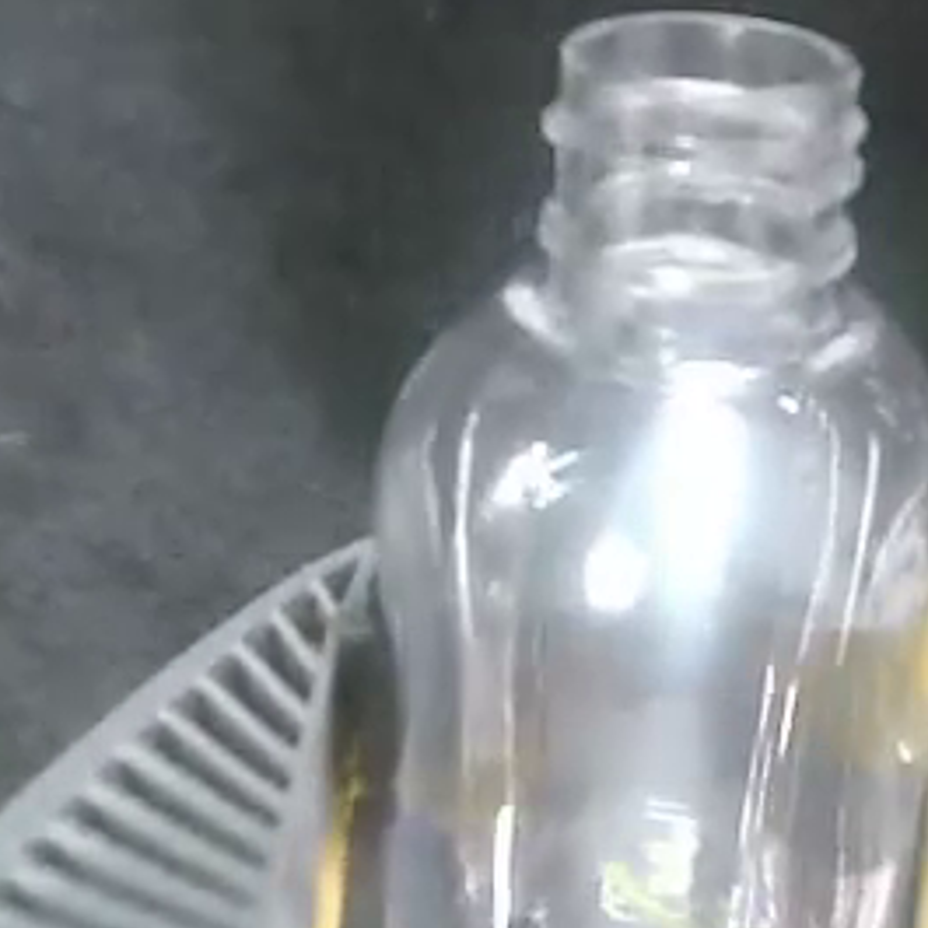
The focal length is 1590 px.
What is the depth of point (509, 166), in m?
0.12
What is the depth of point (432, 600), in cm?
11.0
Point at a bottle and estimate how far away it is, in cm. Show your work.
Pixel: (674, 527)
Edge pixels: (386, 618), (926, 618)
Size in the image = 926 − 386 = 540 px
True size ≈ 3.8 cm
Distance from the camera = focal length × true size ÷ size in the image = 1590 × 3.8 ÷ 540 = 11.2 cm
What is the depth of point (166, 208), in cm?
11.9
